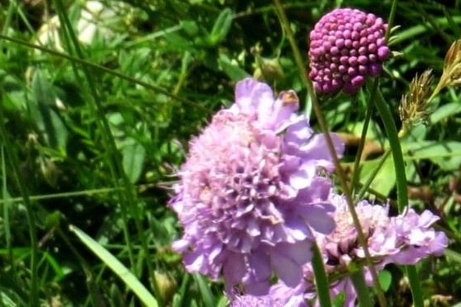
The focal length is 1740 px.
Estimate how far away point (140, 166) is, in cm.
54.2
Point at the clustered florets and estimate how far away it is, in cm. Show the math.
Position in the image: (253, 191)
Opposite edges: (236, 285), (270, 88)
Span in the image = sqrt((270 - 236)^2 + (285 - 88)^2) = 200 px
Actual span: about 3.4 cm
Distance = focal length * actual span / span in the image = 1740 * 3.4 / 200 = 29.6 cm
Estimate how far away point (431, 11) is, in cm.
57.5
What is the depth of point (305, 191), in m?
0.297
